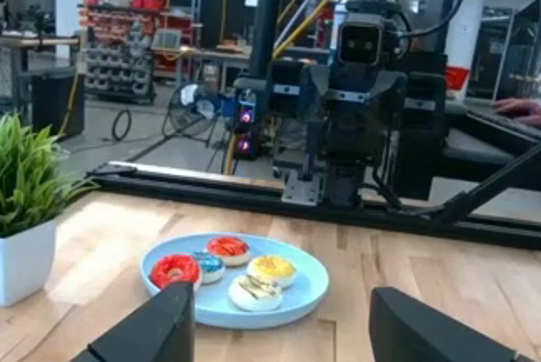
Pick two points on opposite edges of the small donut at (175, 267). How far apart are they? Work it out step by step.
Actual size ~ 5.2 cm
Edges: (152, 270), (200, 272)
Size in the image = sqrt((200 - 152)**2 + (272 - 270)**2) = 48 px
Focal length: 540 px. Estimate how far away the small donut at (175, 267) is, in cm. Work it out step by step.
Depth = focal length * actual size / size in the image = 540 * 5.2 / 48 = 58.5 cm
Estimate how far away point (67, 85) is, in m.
4.190
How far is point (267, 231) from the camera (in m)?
0.773
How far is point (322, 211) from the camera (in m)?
0.851
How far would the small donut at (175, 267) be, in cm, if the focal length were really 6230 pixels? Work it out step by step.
Depth = focal length * actual size / size in the image = 6230 * 5.2 / 48 = 674.9 cm
